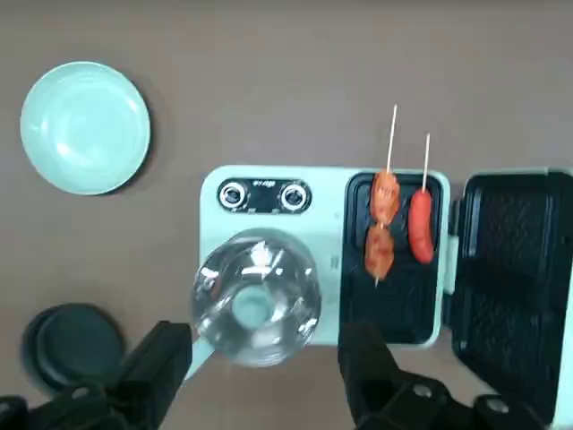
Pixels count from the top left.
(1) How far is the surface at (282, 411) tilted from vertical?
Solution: 90°.
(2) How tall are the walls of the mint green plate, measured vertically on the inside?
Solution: 1.6 cm.
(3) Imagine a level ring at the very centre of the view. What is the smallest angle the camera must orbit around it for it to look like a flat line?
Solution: 85°.
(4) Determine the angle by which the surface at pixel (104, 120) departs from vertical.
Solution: 89°.
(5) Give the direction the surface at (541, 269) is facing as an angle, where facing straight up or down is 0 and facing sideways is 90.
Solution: 74°.
